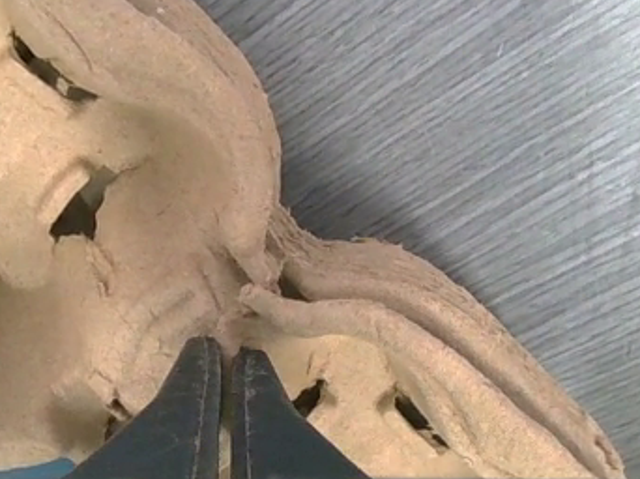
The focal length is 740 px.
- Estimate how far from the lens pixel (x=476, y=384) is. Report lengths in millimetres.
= 147
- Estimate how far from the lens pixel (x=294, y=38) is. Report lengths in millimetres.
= 192
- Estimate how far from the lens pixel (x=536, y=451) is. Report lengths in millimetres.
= 147
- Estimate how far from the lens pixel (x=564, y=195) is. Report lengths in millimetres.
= 194
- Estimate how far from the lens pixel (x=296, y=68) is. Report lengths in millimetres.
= 194
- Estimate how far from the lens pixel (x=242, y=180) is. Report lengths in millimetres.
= 139
